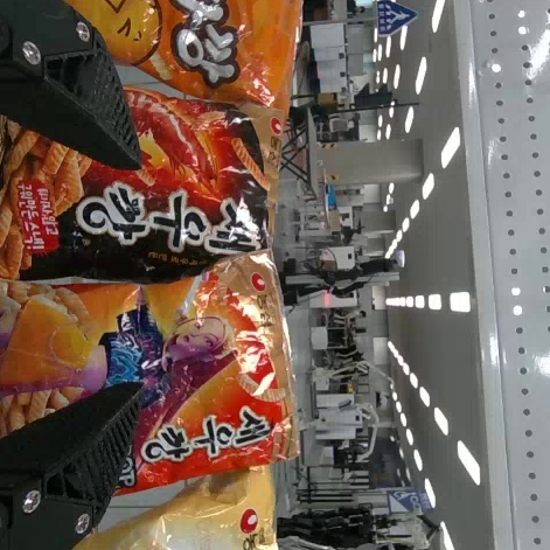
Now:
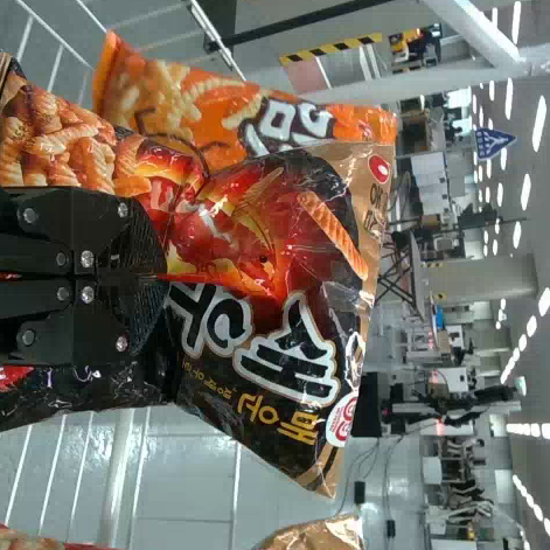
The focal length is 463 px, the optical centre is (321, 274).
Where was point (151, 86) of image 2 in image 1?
out of view
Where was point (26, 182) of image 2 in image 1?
out of view
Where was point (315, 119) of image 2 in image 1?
out of view
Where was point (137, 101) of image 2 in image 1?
out of view
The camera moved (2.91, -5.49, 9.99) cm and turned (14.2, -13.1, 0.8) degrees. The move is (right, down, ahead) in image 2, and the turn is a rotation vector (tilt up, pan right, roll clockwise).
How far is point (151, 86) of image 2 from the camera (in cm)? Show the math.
In image 1: out of view, so can't triangulate
Depth by eye ≈ 31.4 cm
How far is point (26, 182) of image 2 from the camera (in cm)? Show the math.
In image 1: out of view, so can't triangulate
Depth by eye ≈ 18.9 cm
